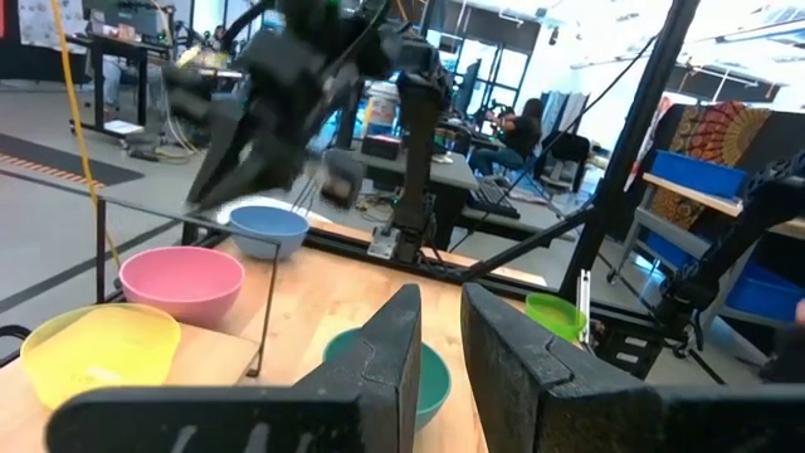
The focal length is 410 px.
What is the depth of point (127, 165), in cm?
327.2
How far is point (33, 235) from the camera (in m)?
2.11
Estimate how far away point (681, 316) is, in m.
0.84
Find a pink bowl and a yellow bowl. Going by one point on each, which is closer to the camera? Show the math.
Pink bowl: at (183, 283), depth ≈ 58.8 cm
Yellow bowl: at (102, 346), depth ≈ 39.7 cm
Comparison: 39.7 < 58.8
Answer: yellow bowl
